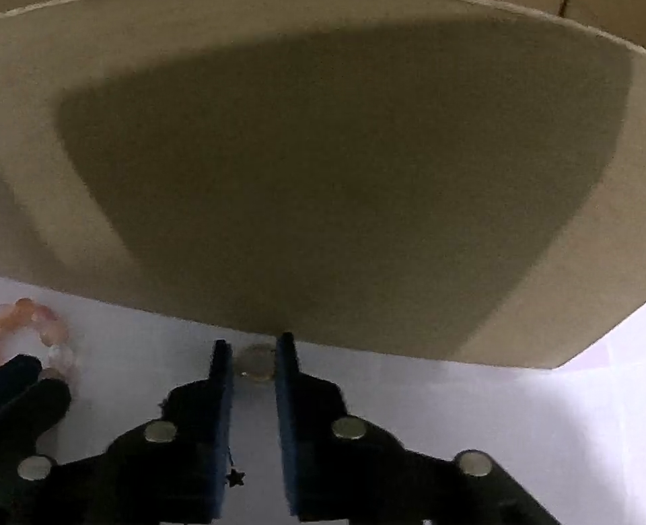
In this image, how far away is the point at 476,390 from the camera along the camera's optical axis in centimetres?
12.7

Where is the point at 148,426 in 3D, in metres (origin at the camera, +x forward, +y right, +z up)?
(0.074, -0.034, -0.034)

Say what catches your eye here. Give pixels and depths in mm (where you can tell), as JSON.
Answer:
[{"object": "ring", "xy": [256, 364]}, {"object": "table", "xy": [558, 453], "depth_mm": 115}]

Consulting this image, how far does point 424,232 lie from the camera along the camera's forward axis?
72 mm

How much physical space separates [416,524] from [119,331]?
0.115 m

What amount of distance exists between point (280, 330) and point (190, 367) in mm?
32

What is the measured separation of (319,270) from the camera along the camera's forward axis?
9.0 cm

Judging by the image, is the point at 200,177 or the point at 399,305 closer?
the point at 200,177

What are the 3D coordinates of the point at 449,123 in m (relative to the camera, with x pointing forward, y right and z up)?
(0.050, 0.017, 0.018)

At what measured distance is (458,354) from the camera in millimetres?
124

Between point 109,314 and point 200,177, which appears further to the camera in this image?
point 109,314

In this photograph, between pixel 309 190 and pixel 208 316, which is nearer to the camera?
pixel 309 190

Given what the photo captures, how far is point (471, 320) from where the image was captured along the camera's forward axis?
101 mm

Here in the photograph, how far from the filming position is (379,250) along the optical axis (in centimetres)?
7.9

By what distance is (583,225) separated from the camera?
63 millimetres

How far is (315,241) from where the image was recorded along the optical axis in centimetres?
8.0

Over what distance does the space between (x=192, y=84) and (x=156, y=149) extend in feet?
0.054

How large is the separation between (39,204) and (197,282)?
4.6cm
